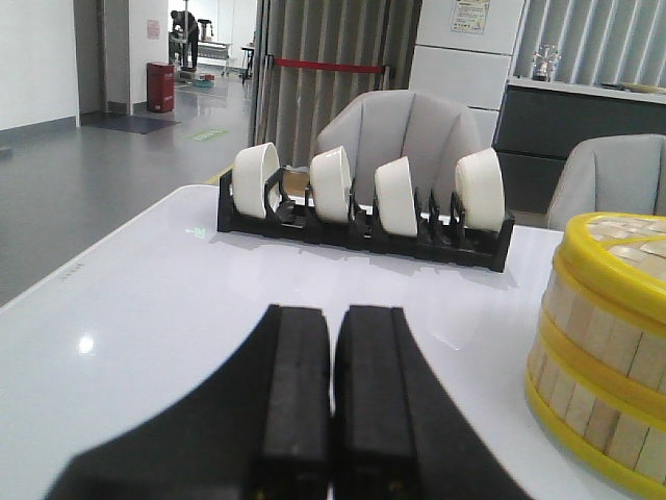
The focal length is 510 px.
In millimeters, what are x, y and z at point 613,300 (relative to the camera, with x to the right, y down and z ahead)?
(190, 50, 349)

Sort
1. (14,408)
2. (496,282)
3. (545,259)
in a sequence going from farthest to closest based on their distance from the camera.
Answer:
(545,259) → (496,282) → (14,408)

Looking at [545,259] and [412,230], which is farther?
[545,259]

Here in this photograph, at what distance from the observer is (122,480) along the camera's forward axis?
5.9 cm

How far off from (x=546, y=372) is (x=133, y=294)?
15.69 inches

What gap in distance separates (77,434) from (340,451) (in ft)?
1.12

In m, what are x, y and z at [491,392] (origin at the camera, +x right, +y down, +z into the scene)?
(0.136, 0.143, 0.444)

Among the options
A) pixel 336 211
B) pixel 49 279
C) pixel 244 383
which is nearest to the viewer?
pixel 244 383

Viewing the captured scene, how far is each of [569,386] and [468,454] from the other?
361 mm

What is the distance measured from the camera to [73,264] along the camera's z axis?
577mm

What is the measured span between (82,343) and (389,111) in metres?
1.26

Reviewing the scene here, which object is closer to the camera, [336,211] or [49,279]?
[49,279]

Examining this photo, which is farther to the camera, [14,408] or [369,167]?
[369,167]

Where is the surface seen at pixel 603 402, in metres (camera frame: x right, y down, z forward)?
(0.187, 0.122, 0.359)

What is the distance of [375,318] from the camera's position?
10.7 centimetres

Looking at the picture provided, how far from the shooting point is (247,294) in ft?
1.83

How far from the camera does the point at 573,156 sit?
106.5 centimetres

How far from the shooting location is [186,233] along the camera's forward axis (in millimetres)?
703

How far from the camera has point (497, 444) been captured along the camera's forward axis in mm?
385

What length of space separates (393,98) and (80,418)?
1361 millimetres

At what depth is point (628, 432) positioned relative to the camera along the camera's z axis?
347mm

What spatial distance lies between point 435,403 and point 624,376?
12.85 inches

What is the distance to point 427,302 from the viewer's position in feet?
1.94
